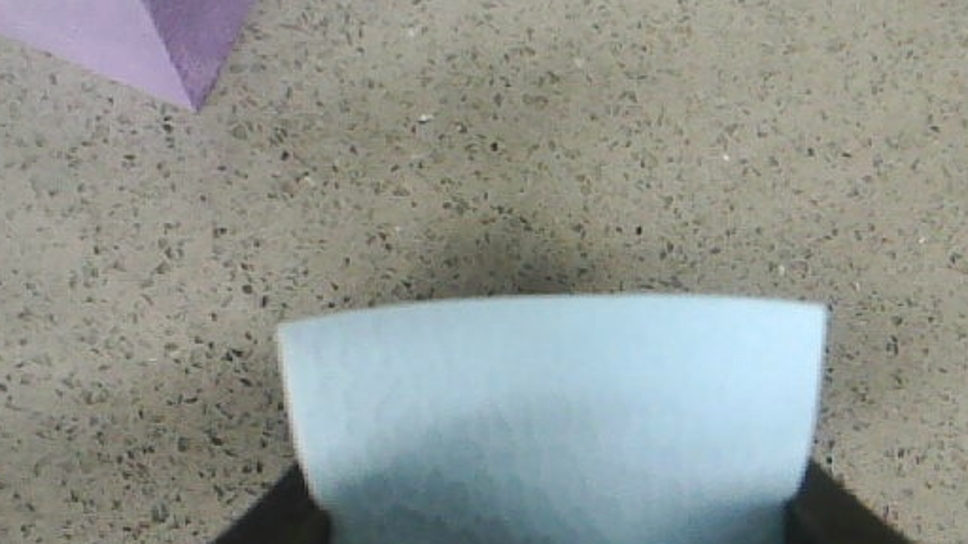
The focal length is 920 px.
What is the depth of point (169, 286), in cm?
23.0
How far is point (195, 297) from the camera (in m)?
0.230
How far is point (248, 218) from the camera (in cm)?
23.7
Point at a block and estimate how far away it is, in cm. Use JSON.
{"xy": [551, 442], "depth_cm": 9.6}
